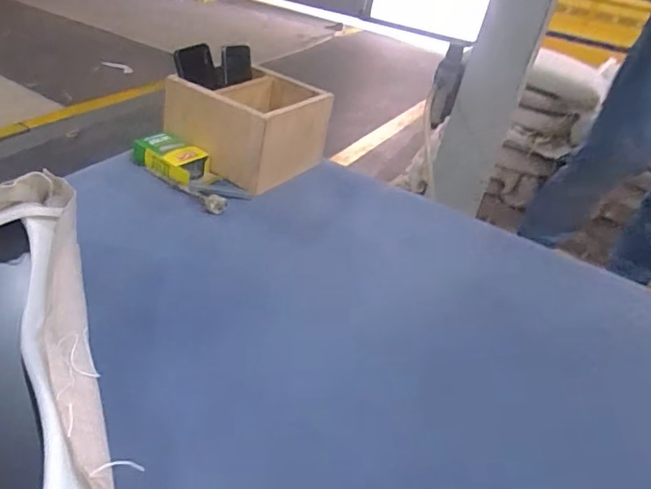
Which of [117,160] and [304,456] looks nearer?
[304,456]

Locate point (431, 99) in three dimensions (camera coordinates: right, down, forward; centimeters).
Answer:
(24.7, -36.1, 135.4)

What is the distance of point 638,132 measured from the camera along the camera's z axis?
1.248 m

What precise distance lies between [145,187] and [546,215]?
1035 millimetres

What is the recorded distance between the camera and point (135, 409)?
1.627ft

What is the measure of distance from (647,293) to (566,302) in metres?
0.139

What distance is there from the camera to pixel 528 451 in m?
0.565

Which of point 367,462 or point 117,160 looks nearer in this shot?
point 367,462

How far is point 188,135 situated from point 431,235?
41.8 cm

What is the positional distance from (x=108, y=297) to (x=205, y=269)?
0.400 feet

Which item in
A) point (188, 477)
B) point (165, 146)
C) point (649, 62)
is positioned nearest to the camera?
point (188, 477)

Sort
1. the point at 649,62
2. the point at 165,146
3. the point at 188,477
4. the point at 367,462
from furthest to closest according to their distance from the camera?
the point at 649,62, the point at 165,146, the point at 367,462, the point at 188,477

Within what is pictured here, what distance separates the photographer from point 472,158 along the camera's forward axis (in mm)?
1481

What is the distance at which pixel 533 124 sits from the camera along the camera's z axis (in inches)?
77.18

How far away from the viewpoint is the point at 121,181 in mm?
798

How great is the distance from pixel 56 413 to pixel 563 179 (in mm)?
1273

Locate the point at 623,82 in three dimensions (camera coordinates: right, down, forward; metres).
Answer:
(0.613, -0.352, 1.233)

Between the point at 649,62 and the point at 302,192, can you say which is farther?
the point at 649,62

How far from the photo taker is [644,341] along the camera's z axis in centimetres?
71.7

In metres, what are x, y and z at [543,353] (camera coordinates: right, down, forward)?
(0.234, 0.116, 0.675)

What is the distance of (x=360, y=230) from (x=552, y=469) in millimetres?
349

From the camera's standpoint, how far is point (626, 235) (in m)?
1.552

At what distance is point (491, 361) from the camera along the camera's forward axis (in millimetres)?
644
